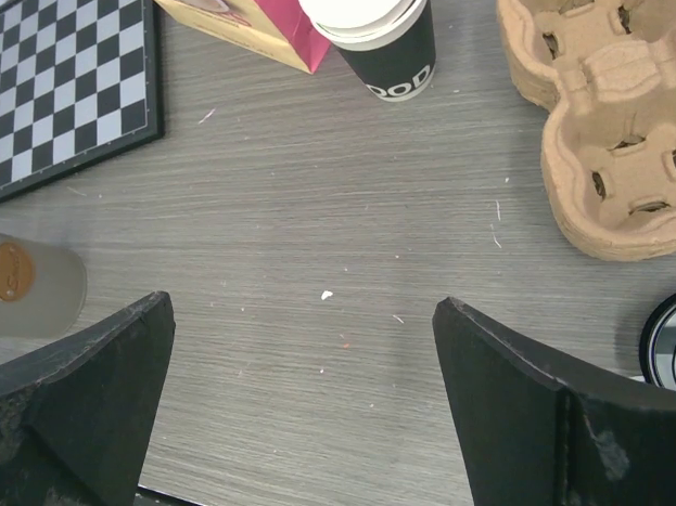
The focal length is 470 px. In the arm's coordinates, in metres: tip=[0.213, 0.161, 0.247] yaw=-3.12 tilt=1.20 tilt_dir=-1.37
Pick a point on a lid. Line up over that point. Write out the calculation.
Lid: at (339, 7)
Spot straight below the gripper: (437, 354)
Offset right in the image ≈ -0.022 m
Offset up in the image ≈ 0.216 m
Image right, in the arm's axes = (cos(yaw), sin(yaw)) = (cos(-3.12), sin(-3.12)) = (-1.000, -0.022)
Image up, in the arm's axes = (-sin(yaw), cos(yaw)) = (0.022, -1.000)
Move = offset right × image right + offset up × image up = -0.022 × (-1.000, -0.022) + 0.216 × (0.022, -1.000) = (0.027, -0.216) m
New position = tip + move = (0.213, 0.161) + (0.027, -0.216) = (0.240, -0.055) m
Distance to move = √(0.027² + (-0.216)²) = 0.218 m
Lined up before the move (within 0.02 m)? 0.218 ≥ 0.02, so no
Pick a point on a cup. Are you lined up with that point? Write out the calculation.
Cup: at (373, 18)
Spot straight below the gripper: (437, 354)
Offset right in the image ≈ 0.000 m
Offset up in the image ≈ 0.200 m
Image right, in the arm's axes = (cos(yaw), sin(yaw)) = (cos(-3.12), sin(-3.12)) = (-1.000, -0.022)
Image up, in the arm's axes = (-sin(yaw), cos(yaw)) = (0.022, -1.000)
Move = offset right × image right + offset up × image up = 0.000 × (-1.000, -0.022) + 0.200 × (0.022, -1.000) = (0.004, -0.200) m
New position = tip + move = (0.213, 0.161) + (0.004, -0.200) = (0.217, -0.039) m
Distance to move = √(0.004² + (-0.200)²) = 0.200 m
Lined up (within 0.02 m)? 0.200 ≥ 0.02, so no
